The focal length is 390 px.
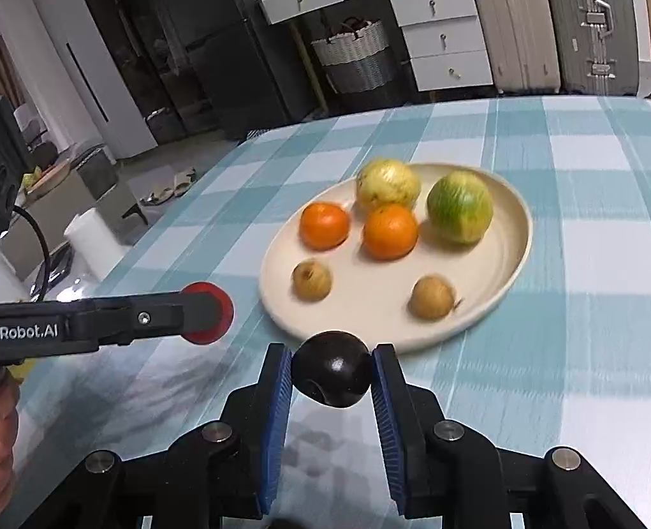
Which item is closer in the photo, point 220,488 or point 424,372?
point 220,488

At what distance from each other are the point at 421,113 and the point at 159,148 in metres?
2.961

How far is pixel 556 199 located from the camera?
27.6 cm

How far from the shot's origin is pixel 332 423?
20.6 cm

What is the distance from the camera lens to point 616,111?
34.3cm

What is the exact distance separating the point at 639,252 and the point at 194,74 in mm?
2512

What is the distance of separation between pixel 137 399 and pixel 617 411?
0.320 m

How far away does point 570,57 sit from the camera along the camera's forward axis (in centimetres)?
114.0

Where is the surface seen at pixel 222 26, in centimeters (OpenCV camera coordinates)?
(-53.4, -122.6, 170.5)

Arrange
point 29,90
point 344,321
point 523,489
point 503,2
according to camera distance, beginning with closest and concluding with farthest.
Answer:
point 523,489 < point 344,321 < point 503,2 < point 29,90

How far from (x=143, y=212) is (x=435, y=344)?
5.914 ft

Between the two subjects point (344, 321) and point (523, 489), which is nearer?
point (523, 489)

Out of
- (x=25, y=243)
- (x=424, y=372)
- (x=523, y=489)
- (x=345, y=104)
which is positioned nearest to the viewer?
(x=523, y=489)

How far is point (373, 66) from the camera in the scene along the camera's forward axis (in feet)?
5.310

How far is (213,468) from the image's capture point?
6.8 centimetres

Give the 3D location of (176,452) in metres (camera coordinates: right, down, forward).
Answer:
(-0.030, 0.038, 0.069)

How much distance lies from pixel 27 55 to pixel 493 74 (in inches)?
133.02

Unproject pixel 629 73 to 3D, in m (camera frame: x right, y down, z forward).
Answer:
(1.171, -0.739, 1.035)

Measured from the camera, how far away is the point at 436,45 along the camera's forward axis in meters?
1.410

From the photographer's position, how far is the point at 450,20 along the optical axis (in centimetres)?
129.8

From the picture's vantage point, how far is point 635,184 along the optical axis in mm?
251

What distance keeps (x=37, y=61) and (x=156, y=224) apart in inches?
126.76

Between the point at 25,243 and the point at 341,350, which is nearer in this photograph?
the point at 341,350
